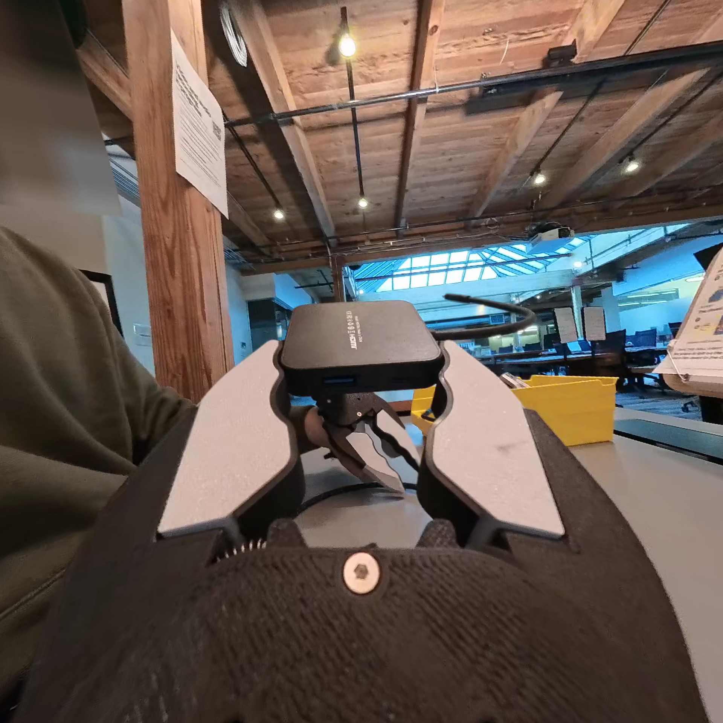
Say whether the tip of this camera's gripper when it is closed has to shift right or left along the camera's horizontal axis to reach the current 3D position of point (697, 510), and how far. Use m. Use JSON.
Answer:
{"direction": "right", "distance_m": 0.303}

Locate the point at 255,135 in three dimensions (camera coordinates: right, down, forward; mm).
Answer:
(-1126, -2399, 3223)

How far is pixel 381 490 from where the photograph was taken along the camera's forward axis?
1.262 feet

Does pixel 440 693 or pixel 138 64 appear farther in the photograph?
pixel 138 64

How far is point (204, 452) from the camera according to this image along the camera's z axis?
0.07 metres

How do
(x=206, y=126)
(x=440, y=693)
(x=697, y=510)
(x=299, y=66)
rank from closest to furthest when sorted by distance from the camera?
1. (x=440, y=693)
2. (x=697, y=510)
3. (x=206, y=126)
4. (x=299, y=66)

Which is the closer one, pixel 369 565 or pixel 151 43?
pixel 369 565

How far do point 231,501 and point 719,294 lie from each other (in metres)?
0.61

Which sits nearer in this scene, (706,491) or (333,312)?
(333,312)

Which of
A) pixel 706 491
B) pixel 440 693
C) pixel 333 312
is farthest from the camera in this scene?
pixel 706 491

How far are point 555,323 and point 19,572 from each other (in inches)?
127.91

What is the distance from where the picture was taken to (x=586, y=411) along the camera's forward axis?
48.1 centimetres

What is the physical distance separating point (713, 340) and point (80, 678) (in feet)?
1.92

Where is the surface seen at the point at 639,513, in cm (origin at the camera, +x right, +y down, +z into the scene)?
(25.5, 13.9, 27.8)

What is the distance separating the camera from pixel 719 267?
41.5cm

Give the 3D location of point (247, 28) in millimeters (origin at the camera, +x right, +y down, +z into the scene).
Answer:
(-748, -2195, 1999)

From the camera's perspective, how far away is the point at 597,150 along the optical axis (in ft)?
12.76

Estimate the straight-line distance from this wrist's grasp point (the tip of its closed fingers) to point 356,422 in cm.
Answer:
26.1

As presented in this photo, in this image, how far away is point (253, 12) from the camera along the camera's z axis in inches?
75.82

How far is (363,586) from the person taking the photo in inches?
2.09

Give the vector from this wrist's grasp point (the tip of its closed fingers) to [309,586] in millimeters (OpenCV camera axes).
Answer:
(-8, 44, -96)

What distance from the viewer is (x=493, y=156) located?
397.4cm

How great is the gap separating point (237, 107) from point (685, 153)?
18.234ft

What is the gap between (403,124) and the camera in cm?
327.0

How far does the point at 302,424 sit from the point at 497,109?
422.9cm

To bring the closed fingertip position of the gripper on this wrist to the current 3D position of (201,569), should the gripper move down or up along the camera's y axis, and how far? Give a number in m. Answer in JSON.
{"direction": "down", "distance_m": 0.045}

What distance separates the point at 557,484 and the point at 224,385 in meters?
0.10
